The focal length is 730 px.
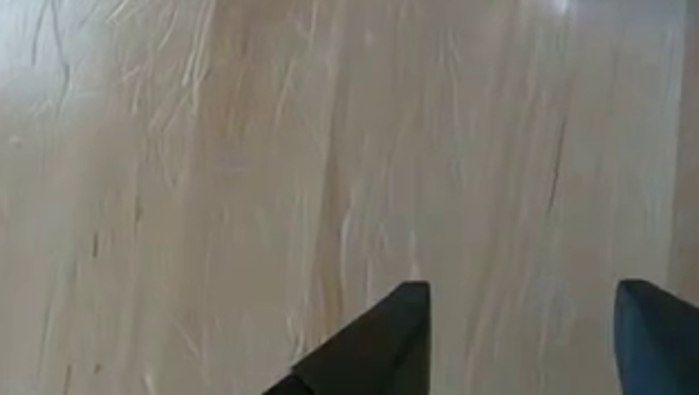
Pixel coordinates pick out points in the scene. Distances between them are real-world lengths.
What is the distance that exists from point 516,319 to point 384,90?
67 mm

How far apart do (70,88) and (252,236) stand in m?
0.083

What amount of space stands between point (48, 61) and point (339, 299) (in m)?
0.129

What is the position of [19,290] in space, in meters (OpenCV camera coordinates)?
(-0.098, 0.028, 0.236)

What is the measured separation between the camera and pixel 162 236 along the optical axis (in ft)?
0.702

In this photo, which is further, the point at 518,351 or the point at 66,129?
the point at 66,129

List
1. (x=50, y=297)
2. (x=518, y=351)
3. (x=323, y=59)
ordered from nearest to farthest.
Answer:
(x=518, y=351) → (x=323, y=59) → (x=50, y=297)

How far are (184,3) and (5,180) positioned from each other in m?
0.081

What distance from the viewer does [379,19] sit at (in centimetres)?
19.2

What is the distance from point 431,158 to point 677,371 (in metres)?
0.107

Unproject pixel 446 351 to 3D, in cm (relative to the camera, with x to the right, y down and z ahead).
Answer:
(2.3, 3.6, 17.0)

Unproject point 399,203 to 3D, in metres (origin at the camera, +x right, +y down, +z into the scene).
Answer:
(0.013, 0.001, 0.181)

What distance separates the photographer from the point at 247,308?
0.197 m

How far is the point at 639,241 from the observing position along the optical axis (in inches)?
6.01

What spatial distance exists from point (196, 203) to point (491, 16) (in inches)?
3.77

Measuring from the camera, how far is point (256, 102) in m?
0.206

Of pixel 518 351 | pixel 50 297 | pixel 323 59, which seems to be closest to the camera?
pixel 518 351

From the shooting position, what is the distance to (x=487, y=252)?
169mm

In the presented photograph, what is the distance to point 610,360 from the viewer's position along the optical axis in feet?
0.499

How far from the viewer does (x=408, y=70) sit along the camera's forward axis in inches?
7.29

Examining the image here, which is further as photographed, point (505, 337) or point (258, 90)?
point (258, 90)

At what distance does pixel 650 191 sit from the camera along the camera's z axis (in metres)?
0.153

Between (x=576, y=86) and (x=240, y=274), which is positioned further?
(x=240, y=274)
